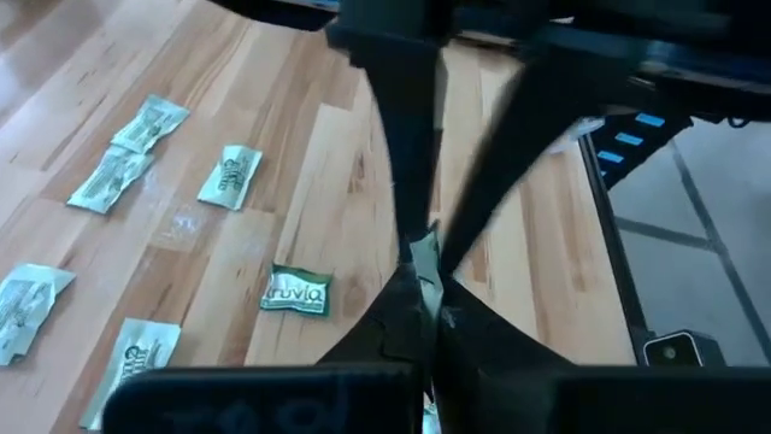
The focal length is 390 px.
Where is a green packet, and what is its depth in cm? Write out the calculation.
Position in the image: (298, 287)
Edges: (268, 286), (328, 293)
Span in the image = √((328 - 268)² + (293 - 286)²) = 60 px
True span ≈ 4.3 cm
Distance from the camera = focal length · true span / span in the image = 390 · 4.3 / 60 = 27.9 cm
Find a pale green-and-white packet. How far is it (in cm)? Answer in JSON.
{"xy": [33, 283], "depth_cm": 24.0}
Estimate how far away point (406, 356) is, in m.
0.061
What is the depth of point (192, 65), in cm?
37.9
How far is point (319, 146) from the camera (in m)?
0.367
